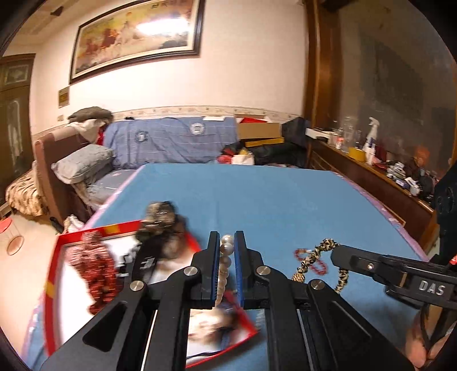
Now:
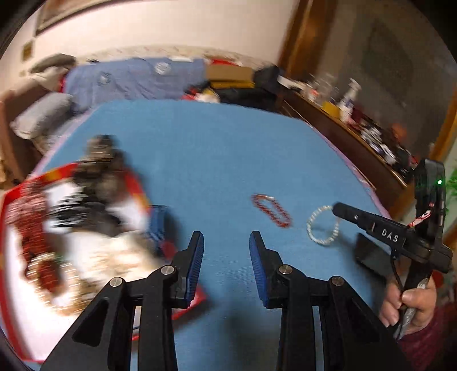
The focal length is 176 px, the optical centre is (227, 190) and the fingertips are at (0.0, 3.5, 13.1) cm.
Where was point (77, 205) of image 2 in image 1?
[143, 258]
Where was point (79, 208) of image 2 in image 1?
[145, 261]
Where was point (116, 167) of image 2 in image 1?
[176, 229]
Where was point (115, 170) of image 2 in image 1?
[176, 232]
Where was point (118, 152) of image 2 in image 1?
[178, 217]
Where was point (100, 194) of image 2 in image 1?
[164, 251]
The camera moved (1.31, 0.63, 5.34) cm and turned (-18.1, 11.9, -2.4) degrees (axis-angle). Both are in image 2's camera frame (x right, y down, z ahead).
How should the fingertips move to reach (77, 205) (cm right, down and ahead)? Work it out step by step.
Match in image 1: (143, 258)
Lens distortion: too large to triangulate
Estimated depth ≈ 15.7 cm
Right of the camera ≈ -18.3 cm
Down from the camera ≈ 1.8 cm
From the fingertips = (right, down, depth) - fingertips = (-18.3, 1.8, 15.7) - (0.0, 3.5, 13.1) = (-18.3, -1.7, 2.6) cm
Between the fingers? no
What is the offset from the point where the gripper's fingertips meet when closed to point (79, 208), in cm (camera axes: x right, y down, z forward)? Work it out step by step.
Match in image 1: (145, 261)
Lens distortion: too large to triangulate
Estimated depth ≈ 15.7 cm
Right of the camera ≈ -18.0 cm
Down from the camera ≈ 2.1 cm
From the fingertips = (right, down, depth) - fingertips = (-18.0, 2.1, 15.7) - (0.0, 3.5, 13.1) = (-18.0, -1.4, 2.6) cm
Between the fingers? no
